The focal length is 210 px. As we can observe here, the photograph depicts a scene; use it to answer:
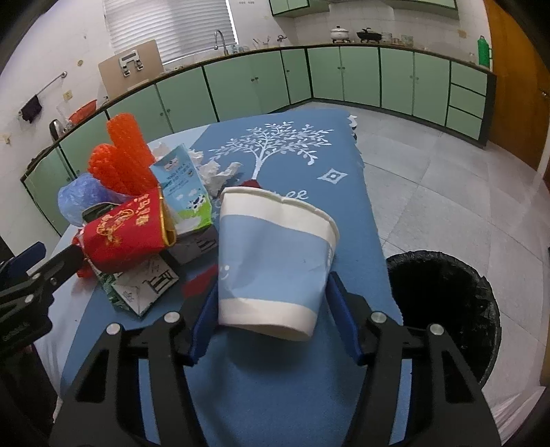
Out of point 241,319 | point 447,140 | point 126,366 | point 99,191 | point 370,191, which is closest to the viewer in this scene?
point 126,366

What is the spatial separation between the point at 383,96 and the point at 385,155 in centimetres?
104.9

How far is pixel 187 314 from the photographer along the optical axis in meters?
0.077

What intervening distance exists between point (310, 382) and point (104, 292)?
21.6 cm

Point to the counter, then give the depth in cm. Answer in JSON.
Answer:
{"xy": [263, 52], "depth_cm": 156.2}

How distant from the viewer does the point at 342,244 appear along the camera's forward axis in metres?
0.160

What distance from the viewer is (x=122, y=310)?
5.70 inches

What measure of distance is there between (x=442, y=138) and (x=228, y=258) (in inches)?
80.45

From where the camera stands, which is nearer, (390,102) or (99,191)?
(99,191)

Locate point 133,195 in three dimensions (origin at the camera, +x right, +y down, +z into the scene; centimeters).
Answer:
(-15.0, -3.1, 18.3)

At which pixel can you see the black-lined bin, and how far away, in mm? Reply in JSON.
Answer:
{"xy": [443, 306], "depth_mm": 342}

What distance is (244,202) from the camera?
11.0cm

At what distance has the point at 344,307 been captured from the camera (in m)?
0.083

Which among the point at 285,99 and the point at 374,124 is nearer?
the point at 374,124

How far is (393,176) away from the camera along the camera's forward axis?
1.014 meters

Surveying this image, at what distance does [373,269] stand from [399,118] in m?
2.202

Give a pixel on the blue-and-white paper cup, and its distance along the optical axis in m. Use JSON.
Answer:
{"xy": [275, 261], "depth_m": 0.101}

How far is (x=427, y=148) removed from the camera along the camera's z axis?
1.180 metres

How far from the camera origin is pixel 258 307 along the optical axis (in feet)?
0.279

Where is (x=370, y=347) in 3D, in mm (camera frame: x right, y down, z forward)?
(34, 44, 61)
